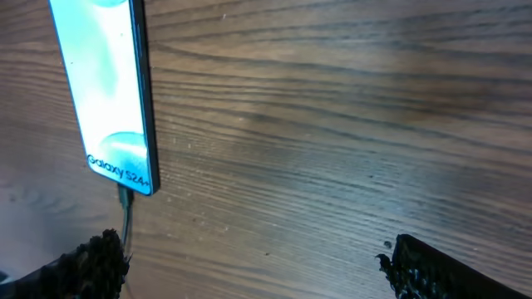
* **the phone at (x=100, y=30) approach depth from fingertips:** 110 mm.
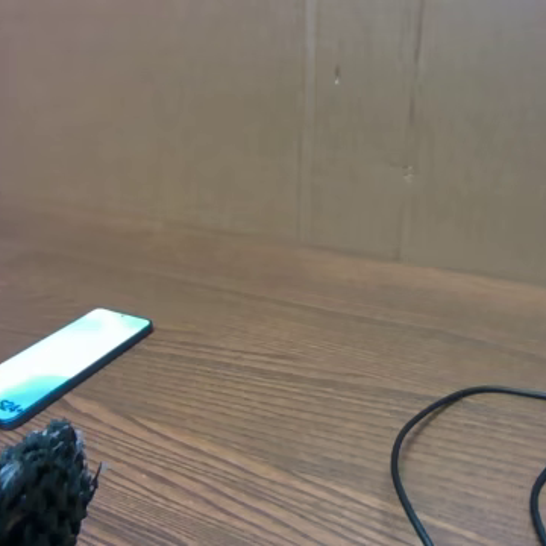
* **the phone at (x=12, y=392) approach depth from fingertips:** 243 mm.
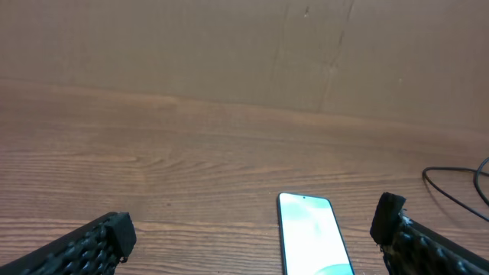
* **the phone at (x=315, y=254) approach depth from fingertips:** 119 mm.
